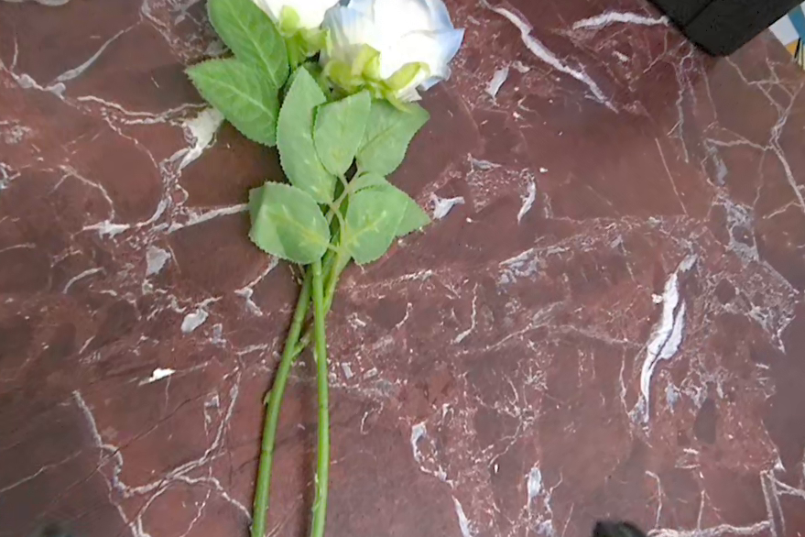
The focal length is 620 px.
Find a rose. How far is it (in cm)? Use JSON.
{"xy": [389, 29], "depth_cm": 32.7}
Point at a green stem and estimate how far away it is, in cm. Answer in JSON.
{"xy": [310, 281], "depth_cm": 29.5}
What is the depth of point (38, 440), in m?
0.237
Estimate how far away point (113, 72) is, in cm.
32.2
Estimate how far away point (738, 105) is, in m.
0.518
